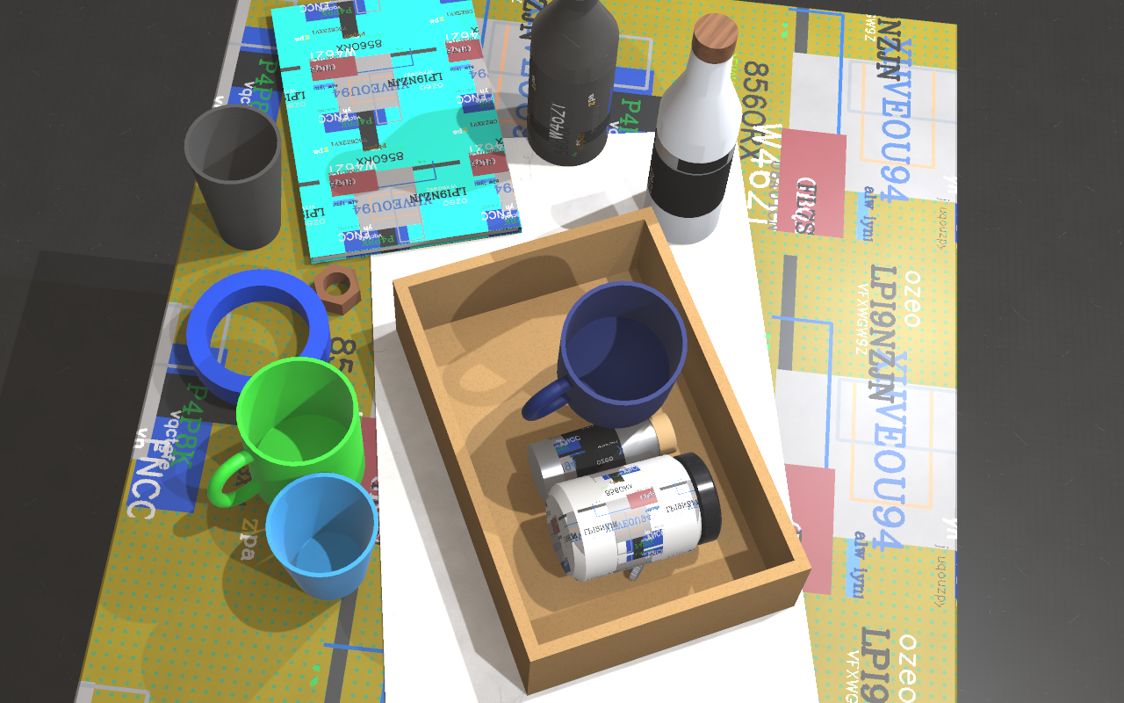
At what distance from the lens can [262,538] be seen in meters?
1.290

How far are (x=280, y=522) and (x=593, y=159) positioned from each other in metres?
0.406

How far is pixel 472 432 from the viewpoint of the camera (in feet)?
4.365

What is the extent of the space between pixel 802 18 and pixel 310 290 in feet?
1.592

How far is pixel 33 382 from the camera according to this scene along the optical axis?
2041mm

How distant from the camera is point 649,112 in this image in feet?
4.836

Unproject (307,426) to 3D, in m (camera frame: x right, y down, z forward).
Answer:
(-0.186, 0.055, 1.327)

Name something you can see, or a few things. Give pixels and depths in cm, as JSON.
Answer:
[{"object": "cup", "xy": [238, 156], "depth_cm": 137.4}, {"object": "mug", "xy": [292, 430], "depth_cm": 132.6}]

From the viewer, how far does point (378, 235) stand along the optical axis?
4.581ft

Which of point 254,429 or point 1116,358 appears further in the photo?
point 1116,358

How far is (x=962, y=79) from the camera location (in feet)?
7.522

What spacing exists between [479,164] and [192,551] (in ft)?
1.242

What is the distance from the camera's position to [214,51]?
2.262 meters

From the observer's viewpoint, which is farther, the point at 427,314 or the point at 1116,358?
the point at 1116,358

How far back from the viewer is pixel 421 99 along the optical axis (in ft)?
4.779

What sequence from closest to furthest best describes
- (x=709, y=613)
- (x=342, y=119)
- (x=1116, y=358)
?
(x=709, y=613) → (x=342, y=119) → (x=1116, y=358)

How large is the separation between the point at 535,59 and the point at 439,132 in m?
0.129

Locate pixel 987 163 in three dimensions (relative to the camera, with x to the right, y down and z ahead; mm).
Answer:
(524, -231, 2235)
